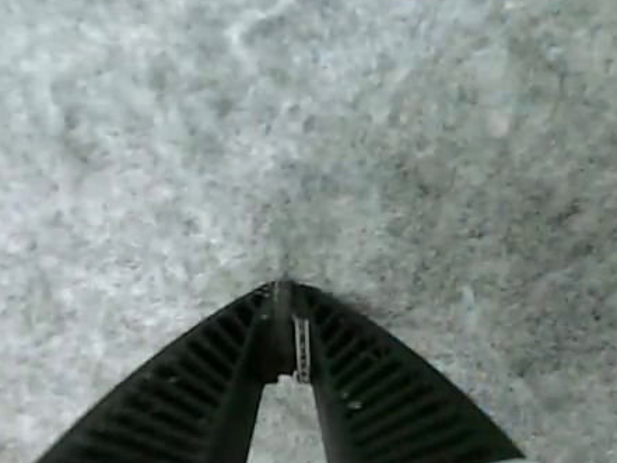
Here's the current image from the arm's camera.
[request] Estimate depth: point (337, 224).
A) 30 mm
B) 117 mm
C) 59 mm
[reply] B
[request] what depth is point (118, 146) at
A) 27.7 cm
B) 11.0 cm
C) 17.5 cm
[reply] B
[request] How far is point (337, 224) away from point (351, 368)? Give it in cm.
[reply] 2.8 cm.
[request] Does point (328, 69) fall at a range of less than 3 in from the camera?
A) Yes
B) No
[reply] B
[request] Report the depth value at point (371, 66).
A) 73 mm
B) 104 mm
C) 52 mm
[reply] B
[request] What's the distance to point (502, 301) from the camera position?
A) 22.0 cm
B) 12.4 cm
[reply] B
